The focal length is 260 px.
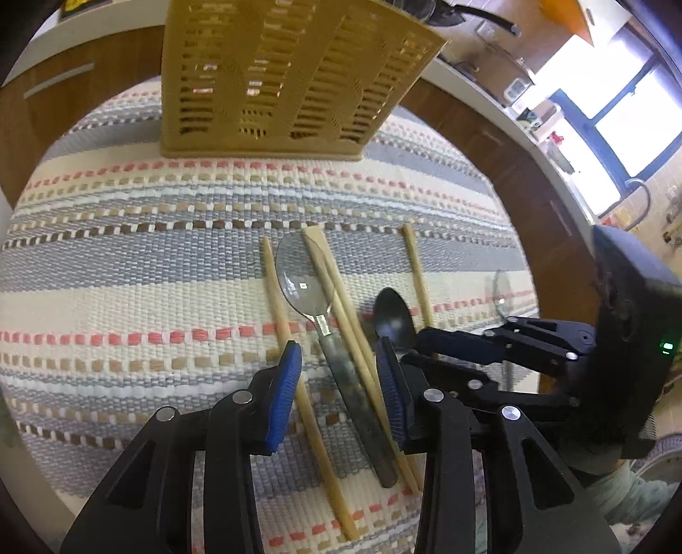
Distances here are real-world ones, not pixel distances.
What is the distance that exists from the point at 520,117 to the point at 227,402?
129.9 cm

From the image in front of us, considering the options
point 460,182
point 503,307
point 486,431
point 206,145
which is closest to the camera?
point 486,431

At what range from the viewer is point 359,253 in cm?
19.0

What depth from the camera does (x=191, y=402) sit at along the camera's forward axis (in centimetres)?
10.8

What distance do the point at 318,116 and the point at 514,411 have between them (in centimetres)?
21.2

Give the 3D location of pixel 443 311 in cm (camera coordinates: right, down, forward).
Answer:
(8.4, 2.3, 20.4)

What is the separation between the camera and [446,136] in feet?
1.864

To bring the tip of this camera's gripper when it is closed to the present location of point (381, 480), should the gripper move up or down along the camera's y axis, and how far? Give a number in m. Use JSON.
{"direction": "down", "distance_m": 0.087}

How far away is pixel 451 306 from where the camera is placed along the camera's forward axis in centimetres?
21.0

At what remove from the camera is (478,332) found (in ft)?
0.699

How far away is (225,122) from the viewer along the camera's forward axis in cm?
14.7

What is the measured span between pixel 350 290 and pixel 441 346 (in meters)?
0.072

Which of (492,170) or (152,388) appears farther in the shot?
(492,170)

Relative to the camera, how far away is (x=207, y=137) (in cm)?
15.3

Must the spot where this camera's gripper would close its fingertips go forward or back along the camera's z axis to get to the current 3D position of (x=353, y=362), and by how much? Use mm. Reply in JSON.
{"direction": "forward", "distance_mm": 23}

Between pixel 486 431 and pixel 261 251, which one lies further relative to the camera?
pixel 261 251

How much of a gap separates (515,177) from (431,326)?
3.012 ft

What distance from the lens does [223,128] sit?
151 millimetres

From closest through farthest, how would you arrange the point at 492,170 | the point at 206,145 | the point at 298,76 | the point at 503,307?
the point at 298,76 → the point at 206,145 → the point at 503,307 → the point at 492,170

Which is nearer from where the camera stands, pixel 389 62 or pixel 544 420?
pixel 544 420

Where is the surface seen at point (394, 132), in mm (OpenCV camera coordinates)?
(69, -194, 294)

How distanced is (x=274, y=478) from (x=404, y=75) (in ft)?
0.902

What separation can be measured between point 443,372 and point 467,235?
18.7 cm

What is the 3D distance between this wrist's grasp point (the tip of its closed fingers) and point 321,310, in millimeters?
36

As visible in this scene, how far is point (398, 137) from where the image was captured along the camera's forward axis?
293 mm

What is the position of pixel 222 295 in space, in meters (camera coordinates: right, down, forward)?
(-0.067, 0.007, 0.138)

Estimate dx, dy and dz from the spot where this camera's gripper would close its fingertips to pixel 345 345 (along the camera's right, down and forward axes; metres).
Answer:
(0.003, 0.003, 0.026)
